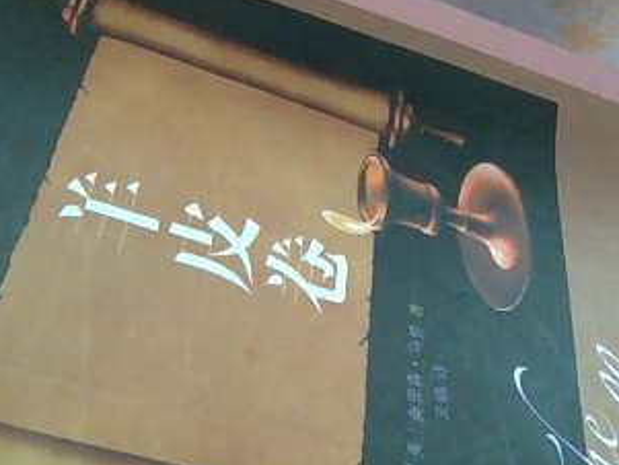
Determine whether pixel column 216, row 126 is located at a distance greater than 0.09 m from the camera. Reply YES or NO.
YES
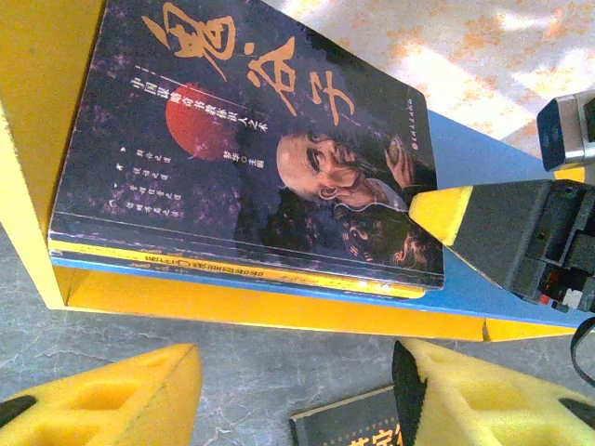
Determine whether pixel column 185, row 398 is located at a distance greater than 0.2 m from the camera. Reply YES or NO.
NO
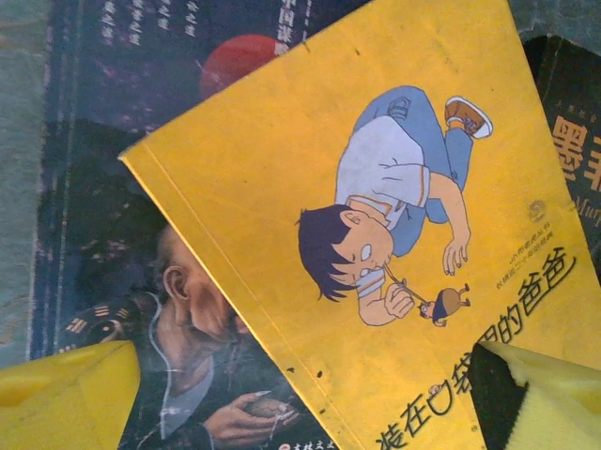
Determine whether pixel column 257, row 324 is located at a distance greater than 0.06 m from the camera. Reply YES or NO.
YES
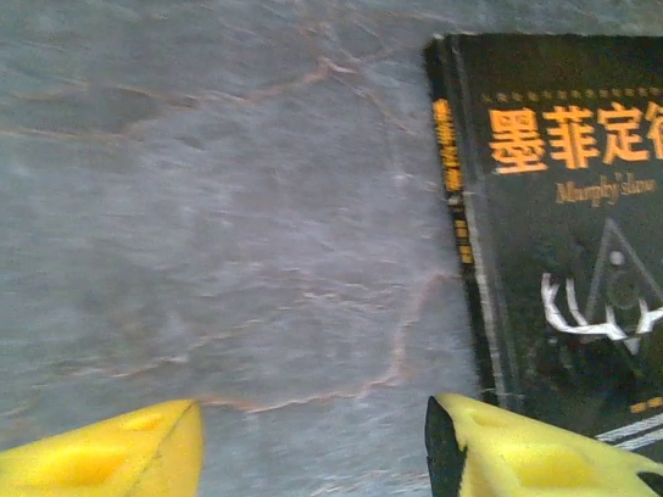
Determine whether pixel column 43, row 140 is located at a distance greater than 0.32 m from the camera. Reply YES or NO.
NO
